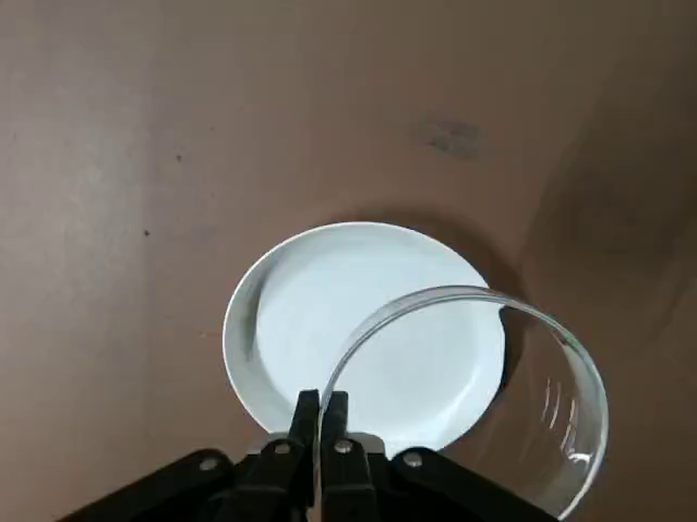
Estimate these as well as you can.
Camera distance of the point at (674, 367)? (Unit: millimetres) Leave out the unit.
281
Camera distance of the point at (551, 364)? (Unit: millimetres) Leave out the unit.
288
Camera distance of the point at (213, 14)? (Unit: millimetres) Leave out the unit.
229
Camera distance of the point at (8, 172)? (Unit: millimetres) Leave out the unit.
269
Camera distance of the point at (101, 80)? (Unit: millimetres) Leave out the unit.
245
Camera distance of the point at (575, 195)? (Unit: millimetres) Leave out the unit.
248
